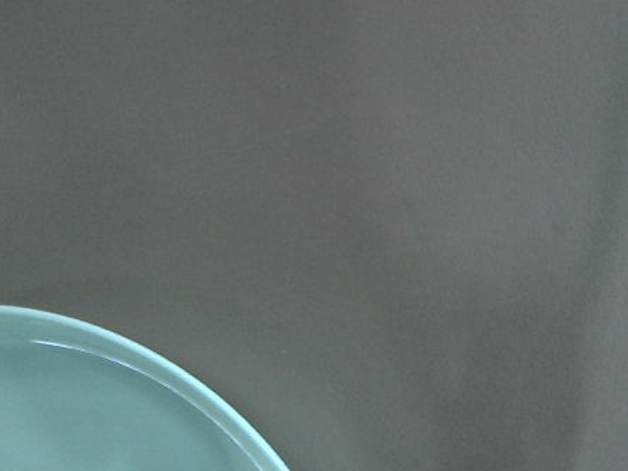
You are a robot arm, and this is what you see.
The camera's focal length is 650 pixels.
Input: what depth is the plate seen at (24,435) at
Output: It's roughly 175mm from the lens.
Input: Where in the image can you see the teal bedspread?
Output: This photo doesn't show any teal bedspread.
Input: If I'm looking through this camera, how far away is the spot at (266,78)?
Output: 166mm.
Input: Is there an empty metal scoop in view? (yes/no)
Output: no
